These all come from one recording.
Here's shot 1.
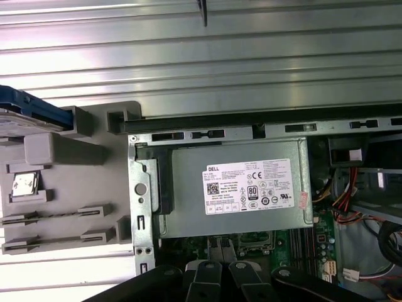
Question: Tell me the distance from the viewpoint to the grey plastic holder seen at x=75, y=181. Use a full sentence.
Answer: The estimated depth of the grey plastic holder seen at x=75, y=181 from the camera is 36.5 centimetres.

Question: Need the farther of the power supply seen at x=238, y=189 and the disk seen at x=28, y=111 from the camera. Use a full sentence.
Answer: Ranking the power supply seen at x=238, y=189 and the disk seen at x=28, y=111 by depth, the farther comes out as the disk.

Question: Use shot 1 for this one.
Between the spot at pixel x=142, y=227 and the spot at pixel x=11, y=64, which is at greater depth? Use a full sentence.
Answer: Of the spot at pixel x=142, y=227 and the spot at pixel x=11, y=64, the more remote from the camera is the spot at pixel x=11, y=64.

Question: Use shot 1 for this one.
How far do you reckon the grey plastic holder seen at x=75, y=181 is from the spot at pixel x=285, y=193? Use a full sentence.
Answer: In the real scene, the grey plastic holder seen at x=75, y=181 and the spot at pixel x=285, y=193 are separated by 29.9 centimetres, point to point.

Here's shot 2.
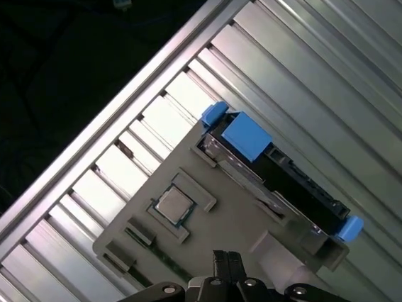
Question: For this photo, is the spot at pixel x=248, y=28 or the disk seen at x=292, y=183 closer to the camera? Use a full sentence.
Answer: For the spot at pixel x=248, y=28 versus the disk seen at x=292, y=183, closer to the camera is the disk seen at x=292, y=183.

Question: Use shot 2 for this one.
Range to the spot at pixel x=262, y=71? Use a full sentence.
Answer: The camera is separated from the spot at pixel x=262, y=71 by 33.7 centimetres.

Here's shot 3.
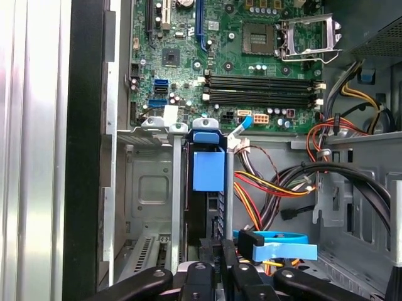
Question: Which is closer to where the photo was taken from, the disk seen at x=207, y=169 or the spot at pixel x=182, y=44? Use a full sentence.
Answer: Of the disk seen at x=207, y=169 and the spot at pixel x=182, y=44, the shallower in depth is the disk seen at x=207, y=169.

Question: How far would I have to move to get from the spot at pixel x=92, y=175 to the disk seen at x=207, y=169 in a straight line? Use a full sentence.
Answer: The spot at pixel x=92, y=175 and the disk seen at x=207, y=169 sit about 7.0 centimetres from each other.

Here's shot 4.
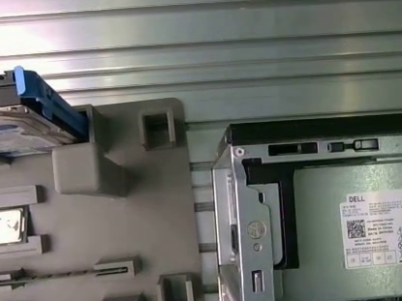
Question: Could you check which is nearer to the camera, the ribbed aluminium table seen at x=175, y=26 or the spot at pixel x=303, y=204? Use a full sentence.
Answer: Between the ribbed aluminium table seen at x=175, y=26 and the spot at pixel x=303, y=204, the lens is nearest to the spot at pixel x=303, y=204.

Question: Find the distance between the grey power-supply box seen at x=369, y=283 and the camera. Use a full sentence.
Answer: The grey power-supply box seen at x=369, y=283 has a depth from the camera of 21.0 centimetres.

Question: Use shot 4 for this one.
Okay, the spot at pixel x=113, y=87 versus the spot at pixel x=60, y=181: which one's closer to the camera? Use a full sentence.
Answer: Between the spot at pixel x=113, y=87 and the spot at pixel x=60, y=181, the one closer to the camera is the spot at pixel x=60, y=181.

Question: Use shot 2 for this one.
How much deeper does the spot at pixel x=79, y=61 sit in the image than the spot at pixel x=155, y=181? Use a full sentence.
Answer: Compared with the spot at pixel x=155, y=181, the spot at pixel x=79, y=61 is farther from the lens by 81.2 centimetres.

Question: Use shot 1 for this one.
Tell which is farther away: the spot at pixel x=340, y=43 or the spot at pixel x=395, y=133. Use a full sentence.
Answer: Between the spot at pixel x=340, y=43 and the spot at pixel x=395, y=133, the greater distance from the camera belongs to the spot at pixel x=340, y=43.

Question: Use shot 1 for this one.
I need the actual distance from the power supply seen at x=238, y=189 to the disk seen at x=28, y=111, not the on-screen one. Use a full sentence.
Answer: Measured point to point, the power supply seen at x=238, y=189 and the disk seen at x=28, y=111 are 22.4 centimetres apart.

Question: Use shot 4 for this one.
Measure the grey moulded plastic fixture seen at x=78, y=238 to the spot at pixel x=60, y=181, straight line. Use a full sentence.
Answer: From the grey moulded plastic fixture seen at x=78, y=238 to the spot at pixel x=60, y=181 it is 14.9 centimetres.

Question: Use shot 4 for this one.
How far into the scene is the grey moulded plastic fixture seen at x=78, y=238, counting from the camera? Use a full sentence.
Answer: The image puts the grey moulded plastic fixture seen at x=78, y=238 at a depth of 35.6 centimetres.

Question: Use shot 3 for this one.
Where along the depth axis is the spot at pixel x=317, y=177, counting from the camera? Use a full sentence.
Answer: The camera is separated from the spot at pixel x=317, y=177 by 27.3 centimetres.

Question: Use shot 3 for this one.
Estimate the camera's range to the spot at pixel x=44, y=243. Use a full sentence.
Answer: The distance from the camera to the spot at pixel x=44, y=243 comes out to 30.2 centimetres.

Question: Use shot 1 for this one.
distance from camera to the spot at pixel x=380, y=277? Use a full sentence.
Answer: Seen from the camera, the spot at pixel x=380, y=277 lies at a depth of 36.0 centimetres.

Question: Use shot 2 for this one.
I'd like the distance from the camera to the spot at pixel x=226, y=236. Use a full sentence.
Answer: Measured from the camera, the spot at pixel x=226, y=236 is 31.9 centimetres away.

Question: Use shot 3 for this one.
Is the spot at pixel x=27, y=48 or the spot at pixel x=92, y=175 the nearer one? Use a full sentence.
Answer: Looking at the spot at pixel x=27, y=48 and the spot at pixel x=92, y=175, what sits nearer the lens is the spot at pixel x=92, y=175.

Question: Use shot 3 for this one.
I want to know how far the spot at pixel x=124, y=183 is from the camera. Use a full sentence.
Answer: The spot at pixel x=124, y=183 lies at roughly 30.2 centimetres from the camera.

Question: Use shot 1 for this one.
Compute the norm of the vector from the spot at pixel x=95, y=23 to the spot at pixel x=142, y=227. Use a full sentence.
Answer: In the real scene, the spot at pixel x=95, y=23 and the spot at pixel x=142, y=227 are separated by 34.0 centimetres, point to point.

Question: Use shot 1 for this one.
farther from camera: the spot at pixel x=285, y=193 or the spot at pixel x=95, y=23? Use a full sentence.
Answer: In terms of distance to the camera, between the spot at pixel x=285, y=193 and the spot at pixel x=95, y=23 the larger belongs to the spot at pixel x=95, y=23.

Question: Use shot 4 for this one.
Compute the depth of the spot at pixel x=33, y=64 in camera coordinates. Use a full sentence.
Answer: The distance from the camera to the spot at pixel x=33, y=64 is 38.5 centimetres.

